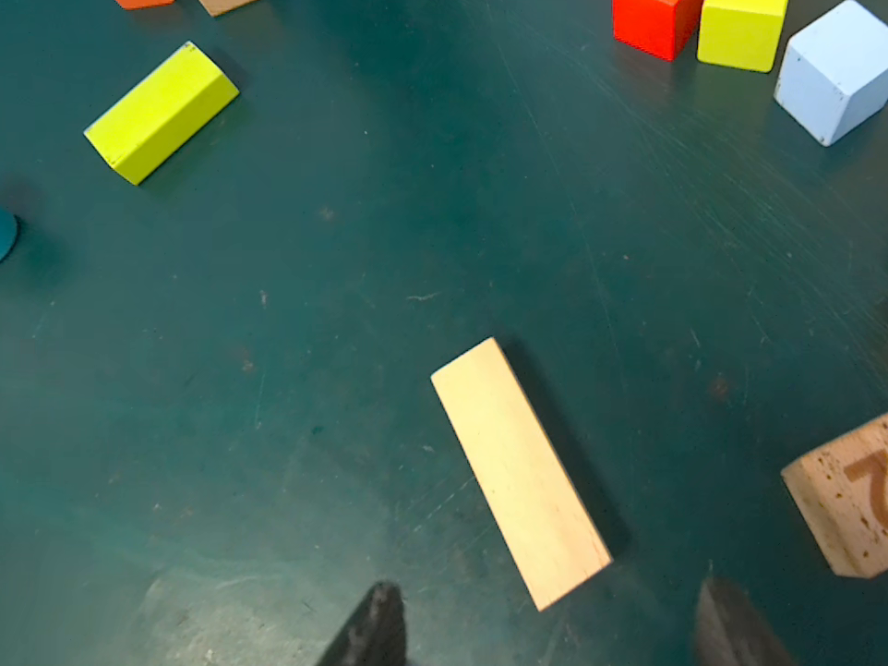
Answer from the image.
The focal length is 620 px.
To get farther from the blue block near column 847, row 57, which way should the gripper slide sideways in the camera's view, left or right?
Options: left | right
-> left
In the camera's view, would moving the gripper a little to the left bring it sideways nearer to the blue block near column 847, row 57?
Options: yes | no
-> no
